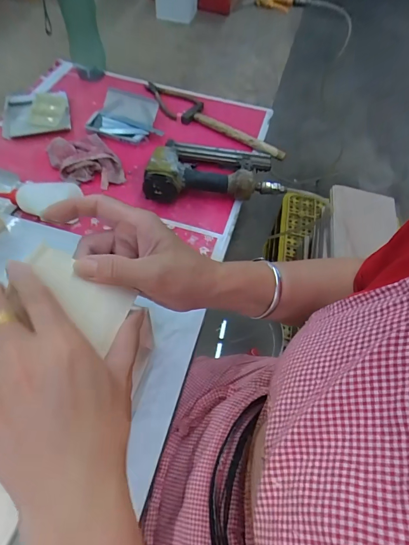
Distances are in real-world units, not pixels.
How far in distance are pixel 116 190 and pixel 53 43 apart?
465 mm

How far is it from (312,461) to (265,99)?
80.5 cm

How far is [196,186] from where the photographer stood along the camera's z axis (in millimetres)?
595

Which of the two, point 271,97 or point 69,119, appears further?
point 271,97

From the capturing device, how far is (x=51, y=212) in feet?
0.877

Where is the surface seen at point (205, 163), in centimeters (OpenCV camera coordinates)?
(0.2, -21.6, 65.3)

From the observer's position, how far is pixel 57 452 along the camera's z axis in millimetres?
179

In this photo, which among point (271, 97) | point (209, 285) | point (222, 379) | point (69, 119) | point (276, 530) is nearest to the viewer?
point (276, 530)

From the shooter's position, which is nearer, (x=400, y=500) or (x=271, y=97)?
(x=400, y=500)

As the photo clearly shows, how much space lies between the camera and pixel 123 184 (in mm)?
631

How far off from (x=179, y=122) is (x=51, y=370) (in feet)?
2.292

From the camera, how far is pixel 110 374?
21.7cm

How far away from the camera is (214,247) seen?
56.0cm

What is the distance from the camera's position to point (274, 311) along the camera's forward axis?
335mm

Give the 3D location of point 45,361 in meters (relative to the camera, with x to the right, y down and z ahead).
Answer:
(-0.092, 0.052, 0.192)

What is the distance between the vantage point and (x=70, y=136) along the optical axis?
696 millimetres

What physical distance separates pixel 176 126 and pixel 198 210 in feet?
0.882

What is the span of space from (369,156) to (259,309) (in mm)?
1714

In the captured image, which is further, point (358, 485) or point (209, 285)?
point (209, 285)

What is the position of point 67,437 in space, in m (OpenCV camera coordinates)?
(-0.076, 0.092, 0.184)

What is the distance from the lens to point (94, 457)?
184mm

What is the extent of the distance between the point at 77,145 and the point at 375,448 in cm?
68.1

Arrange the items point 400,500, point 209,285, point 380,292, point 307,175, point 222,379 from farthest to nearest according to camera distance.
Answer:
point 307,175 → point 222,379 → point 209,285 → point 380,292 → point 400,500
